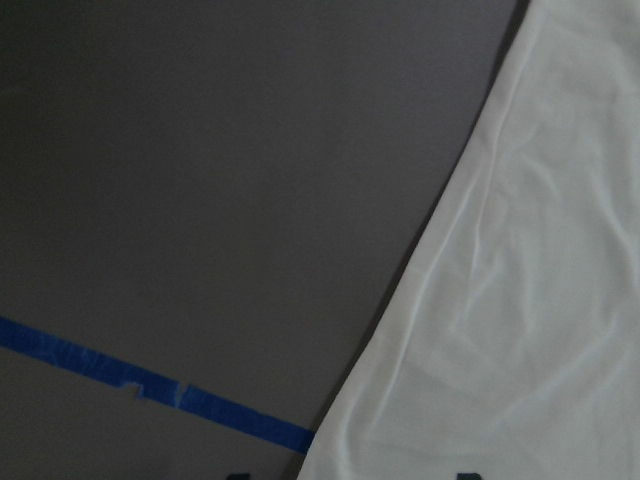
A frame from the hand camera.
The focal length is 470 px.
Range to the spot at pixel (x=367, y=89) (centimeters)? 17.4 centimeters.
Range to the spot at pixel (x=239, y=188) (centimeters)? 16.9 centimeters.
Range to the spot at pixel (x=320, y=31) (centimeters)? 16.7 centimeters.
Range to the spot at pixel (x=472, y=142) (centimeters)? 18.5 centimeters.
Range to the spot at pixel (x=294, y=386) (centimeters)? 18.5 centimeters.
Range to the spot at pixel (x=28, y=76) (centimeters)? 15.0 centimeters.
